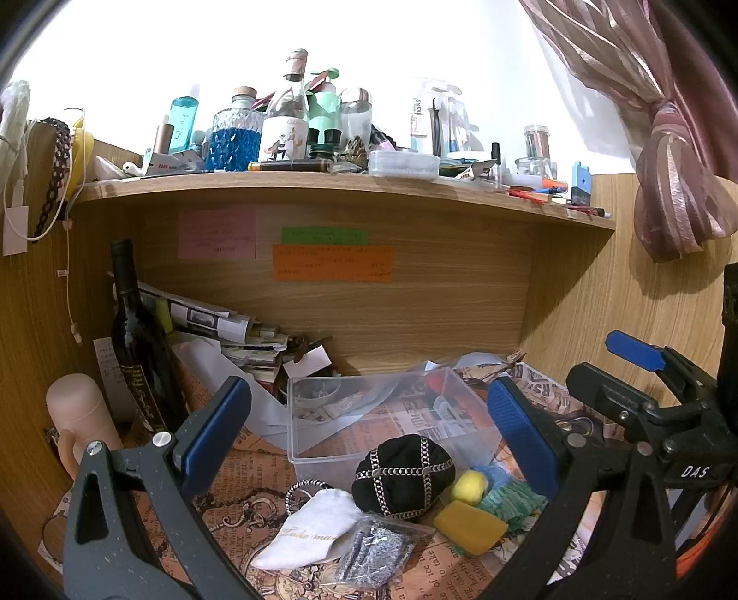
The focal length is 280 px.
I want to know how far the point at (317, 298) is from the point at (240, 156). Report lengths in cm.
28.6
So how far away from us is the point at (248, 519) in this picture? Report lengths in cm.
21.2
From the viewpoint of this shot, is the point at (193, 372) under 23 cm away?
nope
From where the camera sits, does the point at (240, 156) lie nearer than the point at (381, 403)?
yep
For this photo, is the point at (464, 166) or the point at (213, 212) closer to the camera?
point at (464, 166)
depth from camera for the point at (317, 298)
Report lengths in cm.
48.6
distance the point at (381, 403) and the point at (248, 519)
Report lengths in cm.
29.3
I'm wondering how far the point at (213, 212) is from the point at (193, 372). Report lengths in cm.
26.5
